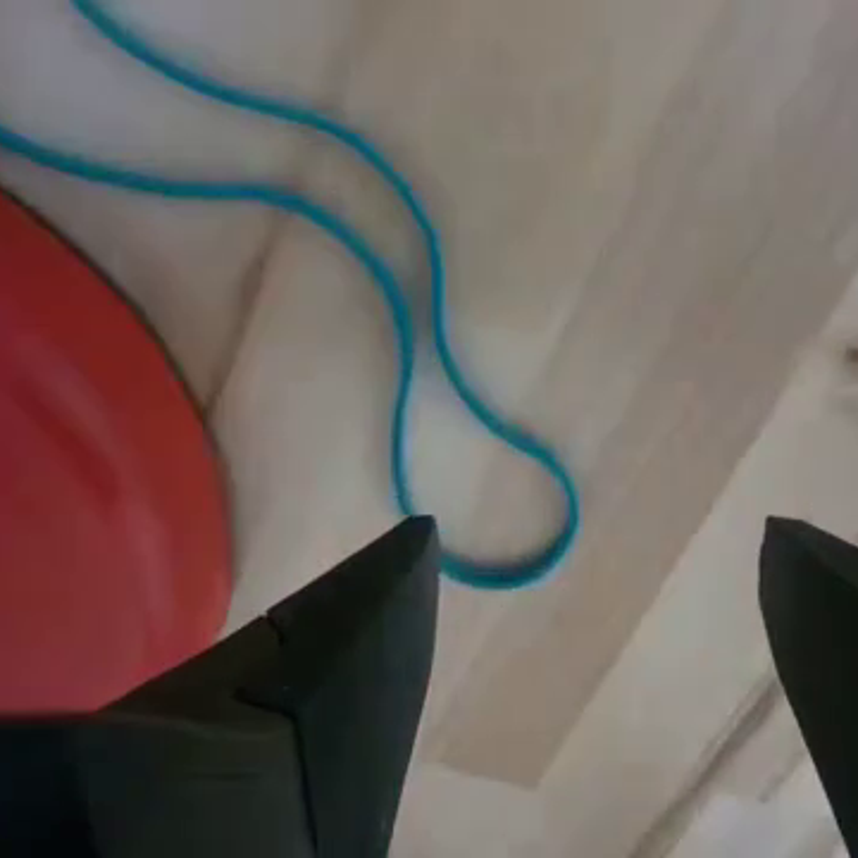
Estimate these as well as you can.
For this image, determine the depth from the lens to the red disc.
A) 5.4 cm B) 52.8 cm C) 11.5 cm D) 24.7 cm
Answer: C
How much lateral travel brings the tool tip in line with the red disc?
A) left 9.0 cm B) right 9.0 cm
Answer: A
